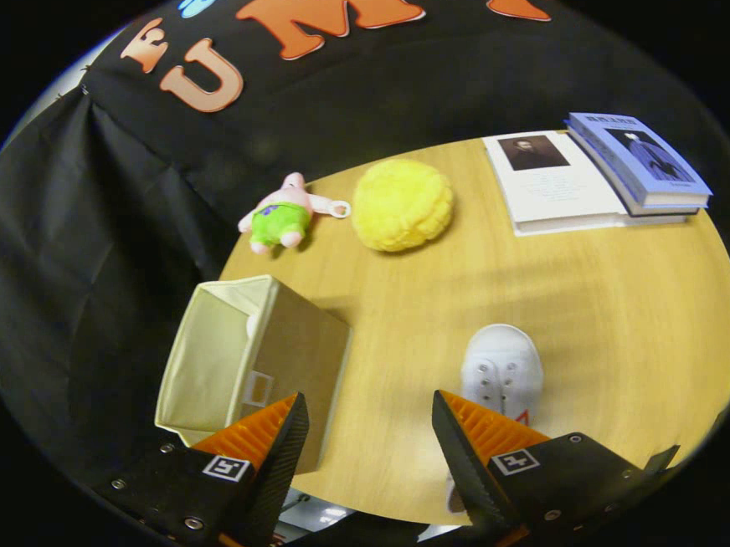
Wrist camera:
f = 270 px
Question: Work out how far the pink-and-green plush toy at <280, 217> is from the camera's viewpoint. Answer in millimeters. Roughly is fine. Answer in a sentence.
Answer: The photo places the pink-and-green plush toy at <280, 217> at a depth of 552 mm.

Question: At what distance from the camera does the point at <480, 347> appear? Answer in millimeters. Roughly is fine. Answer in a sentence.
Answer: As far as I can tell, the point at <480, 347> is 266 mm from the camera.

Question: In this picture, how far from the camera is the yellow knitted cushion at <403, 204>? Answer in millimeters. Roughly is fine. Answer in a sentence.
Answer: Seen from the camera, the yellow knitted cushion at <403, 204> lies at a depth of 367 mm.

